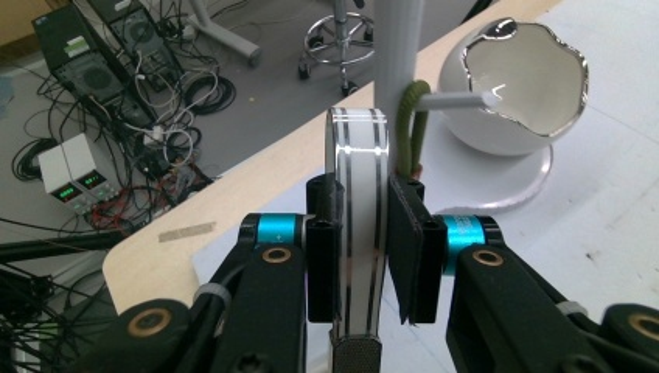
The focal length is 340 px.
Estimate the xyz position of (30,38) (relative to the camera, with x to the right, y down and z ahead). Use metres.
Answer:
(-1.634, -0.810, 1.831)

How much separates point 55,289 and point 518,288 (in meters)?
1.300

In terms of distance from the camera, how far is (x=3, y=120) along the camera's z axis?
1578 millimetres

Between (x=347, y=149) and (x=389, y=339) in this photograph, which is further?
(x=389, y=339)

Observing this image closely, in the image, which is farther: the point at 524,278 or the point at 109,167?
the point at 109,167

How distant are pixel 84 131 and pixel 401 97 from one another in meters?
1.709

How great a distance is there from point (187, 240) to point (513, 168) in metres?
0.365

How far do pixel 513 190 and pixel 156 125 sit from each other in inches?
54.08

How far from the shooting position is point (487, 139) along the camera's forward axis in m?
0.319

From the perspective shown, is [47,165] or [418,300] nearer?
[418,300]

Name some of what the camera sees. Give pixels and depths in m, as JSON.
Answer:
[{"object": "watch", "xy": [358, 233], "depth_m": 0.097}, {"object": "white post", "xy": [397, 47], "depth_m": 0.144}]

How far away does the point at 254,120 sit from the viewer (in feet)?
4.430

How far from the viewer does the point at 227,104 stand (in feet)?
4.637

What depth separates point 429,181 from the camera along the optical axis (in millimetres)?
352

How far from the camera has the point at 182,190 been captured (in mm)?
1175

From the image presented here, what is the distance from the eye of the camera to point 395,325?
29.4 centimetres

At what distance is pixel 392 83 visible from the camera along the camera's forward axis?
160mm

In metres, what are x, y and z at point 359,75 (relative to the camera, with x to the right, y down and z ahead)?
(0.125, -0.464, 1.407)
